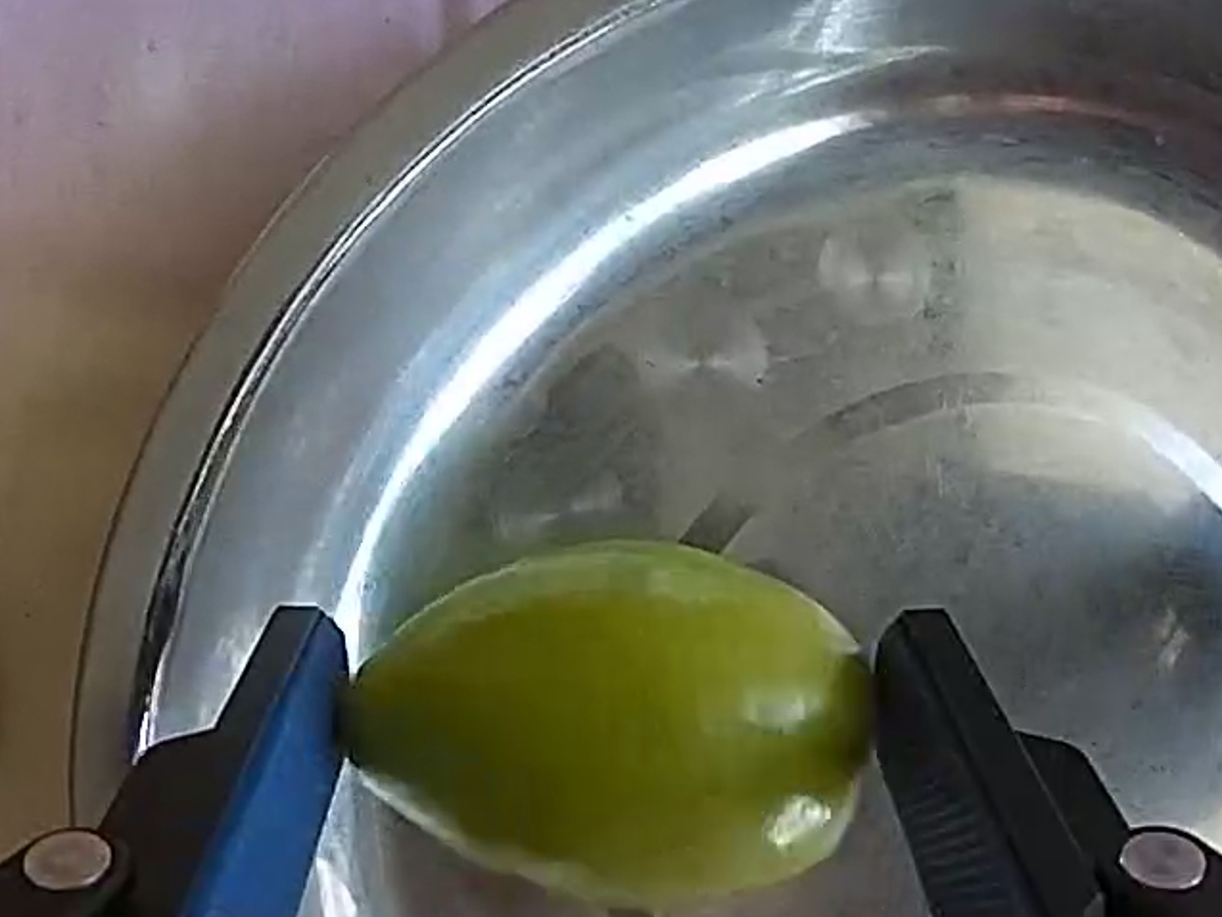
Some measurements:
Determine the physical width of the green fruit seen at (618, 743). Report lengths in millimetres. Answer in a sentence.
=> The physical width of the green fruit seen at (618, 743) comes out to 48 millimetres.
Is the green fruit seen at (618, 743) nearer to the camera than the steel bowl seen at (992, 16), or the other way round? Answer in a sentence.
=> In the depth comparison of the steel bowl seen at (992, 16) and the green fruit seen at (618, 743), the closer one is the green fruit.
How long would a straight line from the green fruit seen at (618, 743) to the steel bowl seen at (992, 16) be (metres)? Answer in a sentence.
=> The distance separating the green fruit seen at (618, 743) and the steel bowl seen at (992, 16) is roughly 0.103 metres.
